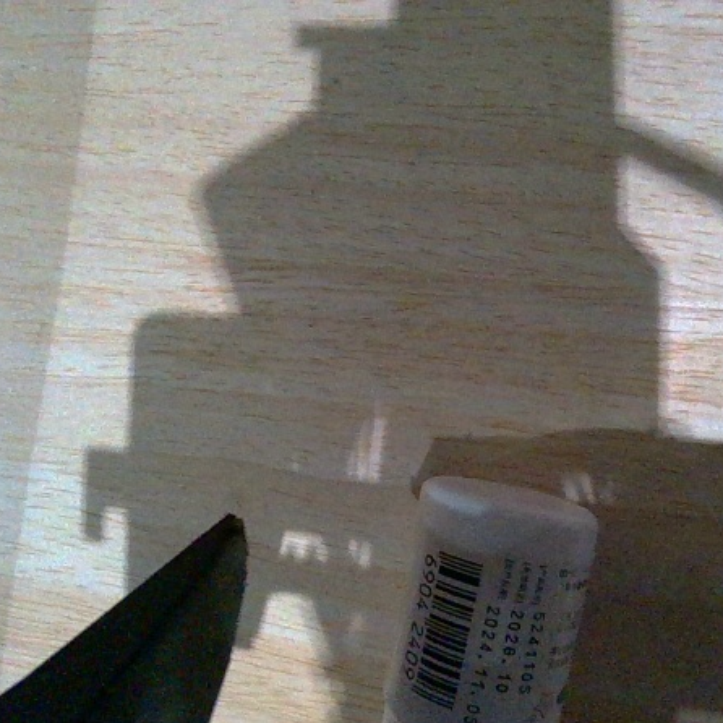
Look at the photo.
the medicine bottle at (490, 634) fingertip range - 0.014 m.
